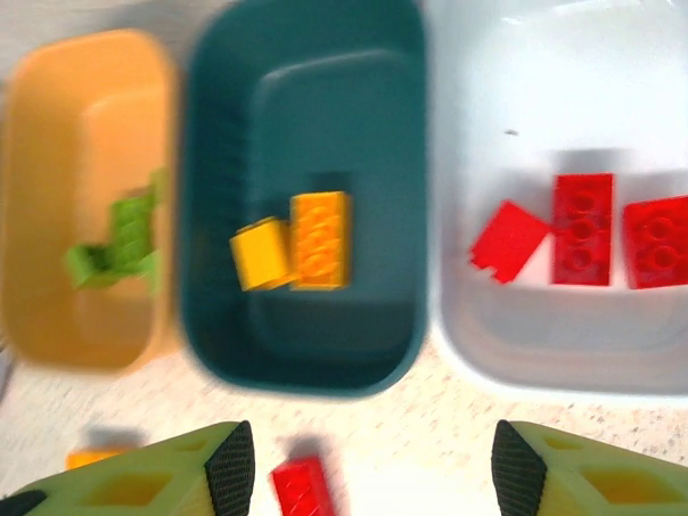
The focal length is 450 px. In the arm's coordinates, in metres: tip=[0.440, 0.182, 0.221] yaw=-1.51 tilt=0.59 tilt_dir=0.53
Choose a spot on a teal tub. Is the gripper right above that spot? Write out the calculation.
Teal tub: pixel (302, 125)
Spot straight below the gripper: (454, 360)
Offset right in the picture: about -0.114 m
Offset up in the picture: about 0.164 m
Picture right, in the arm's axes = (cos(yaw), sin(yaw)) = (cos(-1.51), sin(-1.51)) = (0.061, -0.998)
Picture up, in the arm's axes = (-sin(yaw), cos(yaw)) = (0.998, 0.061)
Move = offset right * picture right + offset up * picture up = -0.114 * (0.061, -0.998) + 0.164 * (0.998, 0.061) = (0.157, 0.124) m
Goal = tip + move = (0.440, 0.182) + (0.157, 0.124) = (0.597, 0.306) m
Distance to move = sqrt(0.157^2 + 0.124^2) = 0.200 m
Lined up (within 0.02 m)? 0.200 >= 0.02, so no
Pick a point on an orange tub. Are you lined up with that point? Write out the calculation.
Orange tub: pixel (46, 171)
Spot straight below the gripper: (454, 360)
Offset right in the picture: about -0.336 m
Offset up in the picture: about 0.145 m
Picture right, in the arm's axes = (cos(yaw), sin(yaw)) = (cos(-1.51), sin(-1.51)) = (0.061, -0.998)
Picture up, in the arm's axes = (-sin(yaw), cos(yaw)) = (0.998, 0.061)
Move = offset right * picture right + offset up * picture up = -0.336 * (0.061, -0.998) + 0.145 * (0.998, 0.061) = (0.124, 0.344) m
Goal = tip + move = (0.440, 0.182) + (0.124, 0.344) = (0.564, 0.526) m
Distance to move = sqrt(0.124^2 + 0.344^2) = 0.366 m
Lined up (within 0.02 m)? 0.366 >= 0.02, so no
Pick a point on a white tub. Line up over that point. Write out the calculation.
White tub: pixel (570, 103)
Spot straight below the gripper: (454, 360)
Offset right in the picture: about 0.071 m
Offset up in the picture: about 0.155 m
Picture right, in the arm's axes = (cos(yaw), sin(yaw)) = (cos(-1.51), sin(-1.51)) = (0.061, -0.998)
Picture up, in the arm's axes = (-sin(yaw), cos(yaw)) = (0.998, 0.061)
Move = offset right * picture right + offset up * picture up = 0.071 * (0.061, -0.998) + 0.155 * (0.998, 0.061) = (0.159, -0.061) m
Goal = tip + move = (0.440, 0.182) + (0.159, -0.061) = (0.599, 0.121) m
Distance to move = sqrt(0.159^2 + (-0.061)^2) = 0.170 m
Lined up to begin with (within 0.02 m)? 0.170 >= 0.02, so no
